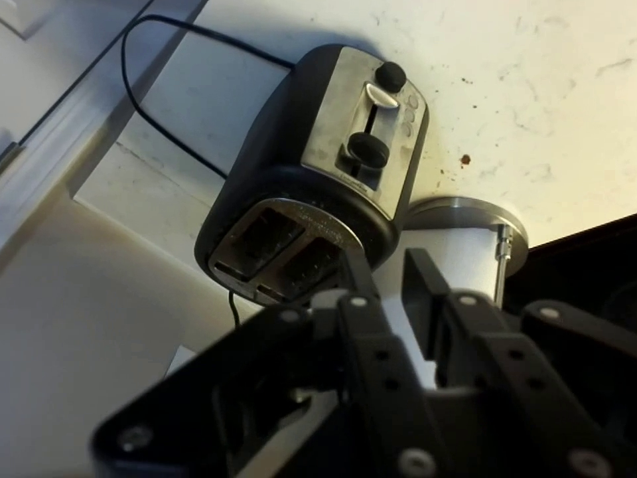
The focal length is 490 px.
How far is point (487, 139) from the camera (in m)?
0.507
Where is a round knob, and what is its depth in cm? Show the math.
Position in the image: (368, 150)
Edges: (350, 135), (385, 163)
Span in pixels = √((385 − 350)² + (163 − 135)²) = 45 px
Actual span ≈ 3.7 cm
Depth = focal length × actual span ÷ span in pixels = 490 × 3.7 ÷ 45 = 40.3 cm
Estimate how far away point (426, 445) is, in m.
0.072
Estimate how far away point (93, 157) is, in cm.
69.4
